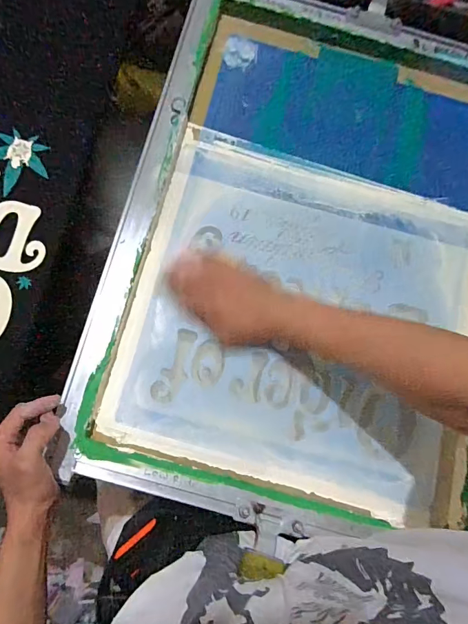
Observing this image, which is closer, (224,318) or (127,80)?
(224,318)

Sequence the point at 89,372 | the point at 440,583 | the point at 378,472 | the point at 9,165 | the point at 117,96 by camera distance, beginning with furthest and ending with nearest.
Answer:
the point at 117,96 > the point at 9,165 > the point at 378,472 > the point at 89,372 > the point at 440,583

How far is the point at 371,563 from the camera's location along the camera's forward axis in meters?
0.302

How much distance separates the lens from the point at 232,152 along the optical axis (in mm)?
615

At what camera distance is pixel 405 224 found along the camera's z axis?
2.031ft

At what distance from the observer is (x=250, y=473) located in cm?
48.0

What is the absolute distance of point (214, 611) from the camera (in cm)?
31.5

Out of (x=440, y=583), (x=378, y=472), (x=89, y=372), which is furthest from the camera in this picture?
(x=378, y=472)

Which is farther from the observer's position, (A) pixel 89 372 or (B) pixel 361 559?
(A) pixel 89 372

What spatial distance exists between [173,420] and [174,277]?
0.182m

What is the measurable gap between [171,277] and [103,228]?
146 mm

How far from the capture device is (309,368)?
1.744 feet

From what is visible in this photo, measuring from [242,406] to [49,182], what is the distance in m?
0.420

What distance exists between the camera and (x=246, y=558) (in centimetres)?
40.2

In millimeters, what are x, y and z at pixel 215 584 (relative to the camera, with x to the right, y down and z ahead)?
(-18, 265, 355)

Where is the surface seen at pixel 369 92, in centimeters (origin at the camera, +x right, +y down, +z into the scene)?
(20.2, -33.0, 70.1)

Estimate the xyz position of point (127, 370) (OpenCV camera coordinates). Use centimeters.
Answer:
(-13.7, 7.9, 48.7)

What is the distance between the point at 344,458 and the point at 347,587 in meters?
0.205

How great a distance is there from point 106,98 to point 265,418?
532 millimetres

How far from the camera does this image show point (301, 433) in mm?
510

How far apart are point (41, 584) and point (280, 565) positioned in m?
0.247

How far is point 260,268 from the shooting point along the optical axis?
57.6 centimetres
